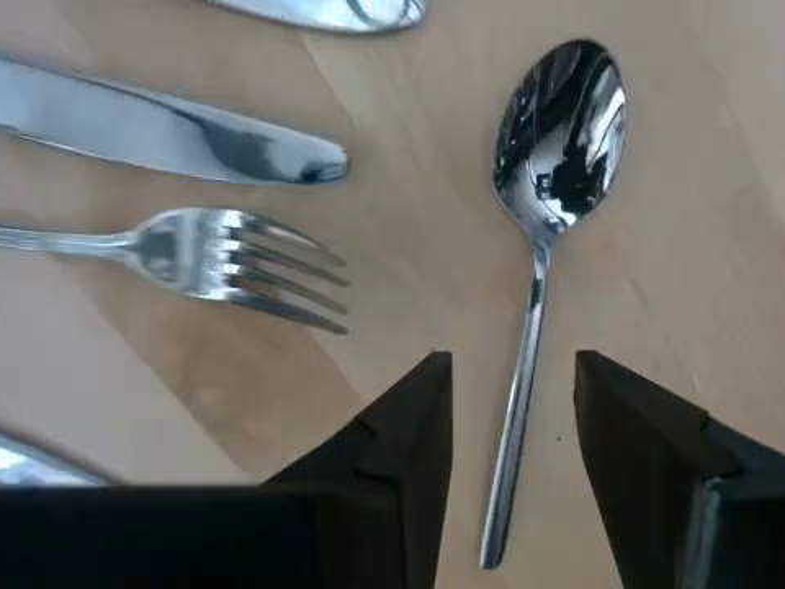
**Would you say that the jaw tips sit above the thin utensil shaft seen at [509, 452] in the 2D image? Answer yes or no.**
Yes.

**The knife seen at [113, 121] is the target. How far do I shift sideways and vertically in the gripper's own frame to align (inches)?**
The alignment correction needed for the knife seen at [113, 121] in the gripper frame is 4.2 inches left and 1.9 inches up.

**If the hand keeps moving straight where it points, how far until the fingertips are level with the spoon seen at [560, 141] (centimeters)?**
5.4 centimeters forward.

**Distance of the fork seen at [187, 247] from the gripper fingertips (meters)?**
roughly 0.107 meters

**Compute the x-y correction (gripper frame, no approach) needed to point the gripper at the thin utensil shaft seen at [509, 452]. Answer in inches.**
Move the gripper 0.2 inches right and 2.4 inches down.

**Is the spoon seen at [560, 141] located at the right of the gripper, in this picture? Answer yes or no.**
yes

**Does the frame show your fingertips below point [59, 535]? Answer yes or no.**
No.

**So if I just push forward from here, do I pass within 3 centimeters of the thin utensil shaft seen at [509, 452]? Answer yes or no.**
no

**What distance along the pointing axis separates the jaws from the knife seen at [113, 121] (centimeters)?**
Estimated 5.8 centimeters.

